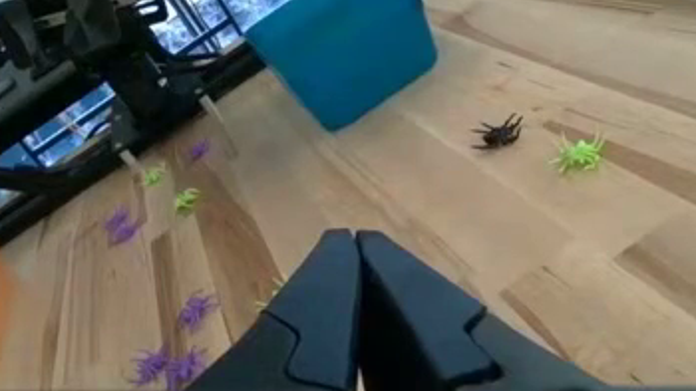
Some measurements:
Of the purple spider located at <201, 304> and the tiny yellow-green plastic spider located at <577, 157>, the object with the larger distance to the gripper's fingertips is the purple spider.
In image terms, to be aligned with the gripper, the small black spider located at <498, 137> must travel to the left.
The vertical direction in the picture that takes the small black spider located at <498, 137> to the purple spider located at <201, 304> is down.
